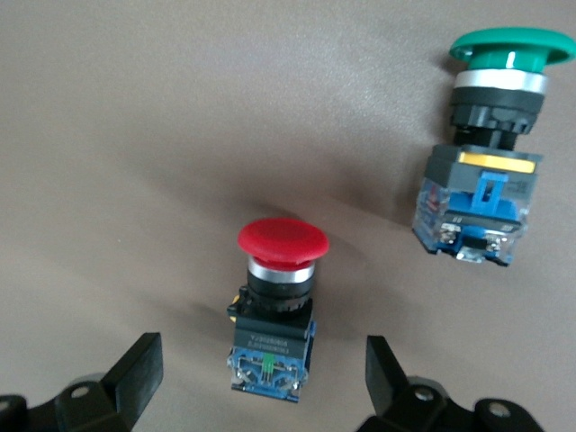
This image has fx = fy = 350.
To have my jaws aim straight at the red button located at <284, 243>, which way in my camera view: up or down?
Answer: Up.
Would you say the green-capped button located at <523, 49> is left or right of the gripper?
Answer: Right.
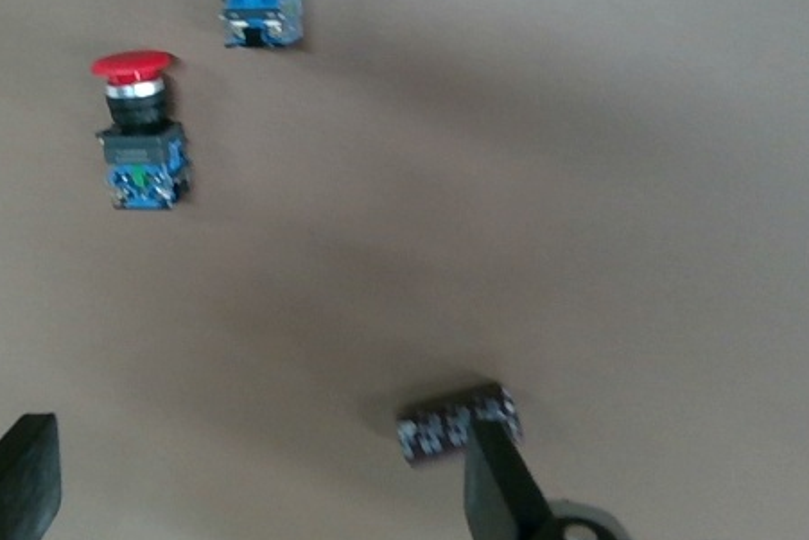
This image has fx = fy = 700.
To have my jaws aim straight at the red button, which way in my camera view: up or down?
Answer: Up.
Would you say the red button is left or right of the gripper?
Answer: Left.
